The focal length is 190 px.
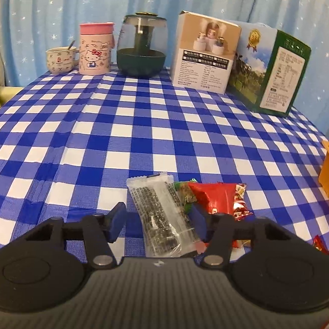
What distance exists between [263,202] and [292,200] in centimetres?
5.7

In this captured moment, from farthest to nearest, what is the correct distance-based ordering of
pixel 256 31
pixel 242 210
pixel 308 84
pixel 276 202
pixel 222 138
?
pixel 308 84
pixel 256 31
pixel 222 138
pixel 276 202
pixel 242 210

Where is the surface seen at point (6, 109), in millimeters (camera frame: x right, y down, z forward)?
(-302, -104, 257)

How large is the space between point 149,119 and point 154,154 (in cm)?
8.0

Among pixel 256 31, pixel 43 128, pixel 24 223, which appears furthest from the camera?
pixel 256 31

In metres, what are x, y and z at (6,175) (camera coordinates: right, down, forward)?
(-0.189, 0.015, 0.168)

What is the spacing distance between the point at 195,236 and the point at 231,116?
0.904 ft

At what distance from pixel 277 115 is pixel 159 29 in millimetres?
367

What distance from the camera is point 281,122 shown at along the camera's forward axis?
15.26 inches

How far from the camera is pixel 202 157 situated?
9.74 inches

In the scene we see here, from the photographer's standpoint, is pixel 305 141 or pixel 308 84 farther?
pixel 308 84

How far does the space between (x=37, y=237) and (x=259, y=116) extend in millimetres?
442

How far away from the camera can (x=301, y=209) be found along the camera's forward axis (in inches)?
8.16

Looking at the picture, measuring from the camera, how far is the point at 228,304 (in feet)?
0.13

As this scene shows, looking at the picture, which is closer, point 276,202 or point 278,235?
point 278,235

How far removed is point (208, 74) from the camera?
0.40 metres

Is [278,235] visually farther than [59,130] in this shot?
No

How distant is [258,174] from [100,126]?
0.23m

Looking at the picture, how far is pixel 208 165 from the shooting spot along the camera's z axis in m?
0.24

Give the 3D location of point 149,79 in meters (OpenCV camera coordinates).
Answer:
(-0.036, -0.210, 0.433)

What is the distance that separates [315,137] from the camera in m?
0.38

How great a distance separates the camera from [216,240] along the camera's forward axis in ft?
0.25

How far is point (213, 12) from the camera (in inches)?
17.41
